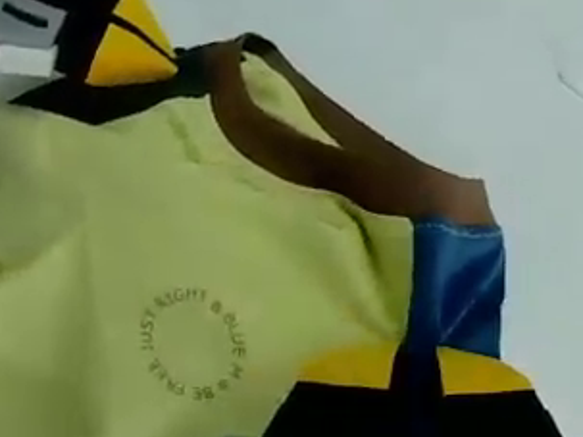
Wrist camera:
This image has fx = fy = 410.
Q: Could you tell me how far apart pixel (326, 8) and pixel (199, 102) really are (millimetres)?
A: 110
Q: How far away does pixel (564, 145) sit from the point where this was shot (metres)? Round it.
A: 0.16
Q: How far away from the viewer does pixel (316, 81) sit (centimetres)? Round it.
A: 19
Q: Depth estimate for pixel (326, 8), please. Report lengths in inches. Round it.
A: 9
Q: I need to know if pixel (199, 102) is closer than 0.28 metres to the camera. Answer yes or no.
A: Yes.
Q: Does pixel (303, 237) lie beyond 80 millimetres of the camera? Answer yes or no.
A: Yes.
